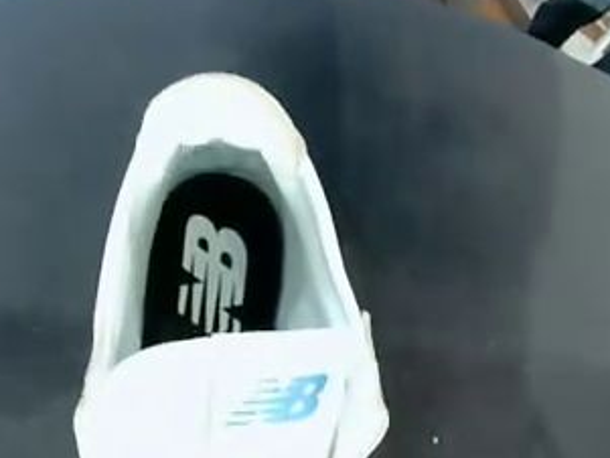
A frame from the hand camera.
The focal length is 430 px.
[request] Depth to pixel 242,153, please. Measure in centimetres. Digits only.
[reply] 14.5
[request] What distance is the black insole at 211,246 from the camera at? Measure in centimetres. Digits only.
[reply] 18.6
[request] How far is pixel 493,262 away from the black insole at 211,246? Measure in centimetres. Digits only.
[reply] 17.4
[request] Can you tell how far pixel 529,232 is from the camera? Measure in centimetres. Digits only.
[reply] 26.5
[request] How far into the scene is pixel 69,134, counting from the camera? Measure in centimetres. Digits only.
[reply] 24.4
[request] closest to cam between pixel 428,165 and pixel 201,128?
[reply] pixel 201,128
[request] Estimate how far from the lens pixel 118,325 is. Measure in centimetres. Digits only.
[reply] 13.5
